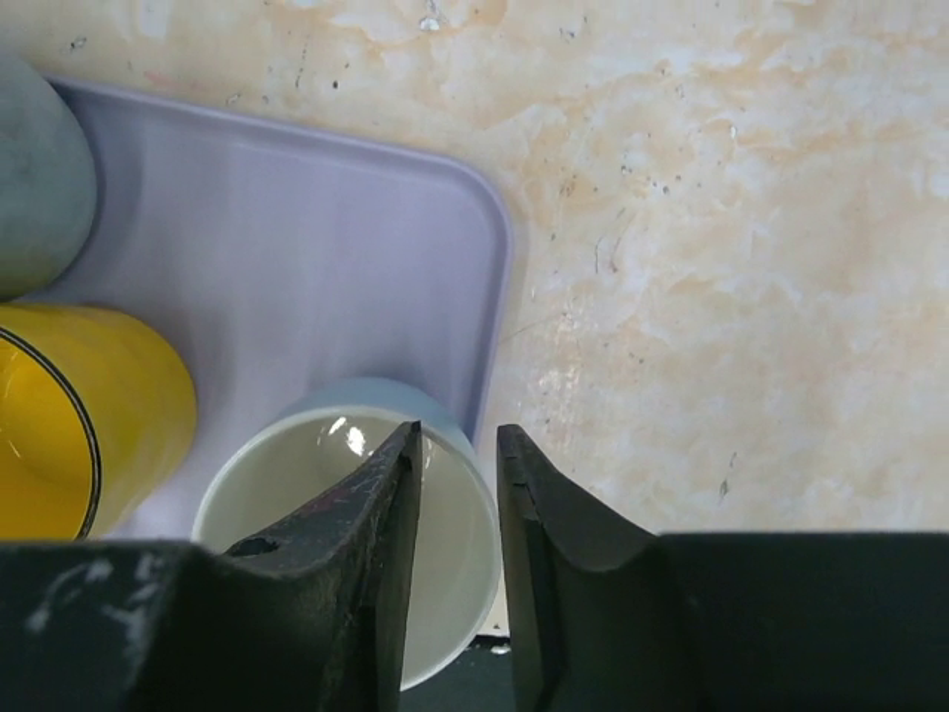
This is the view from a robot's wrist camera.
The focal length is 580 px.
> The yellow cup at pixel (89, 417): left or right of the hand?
The yellow cup at pixel (89, 417)? left.
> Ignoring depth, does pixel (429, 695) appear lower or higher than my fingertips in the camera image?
Pixel (429, 695) is lower in the camera image.
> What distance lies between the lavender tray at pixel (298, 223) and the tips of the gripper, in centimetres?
Around 13.7 cm to the lavender tray at pixel (298, 223).
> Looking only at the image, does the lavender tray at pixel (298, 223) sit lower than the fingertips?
No.
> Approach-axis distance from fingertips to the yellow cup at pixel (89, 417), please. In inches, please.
Estimated 0.4 in.
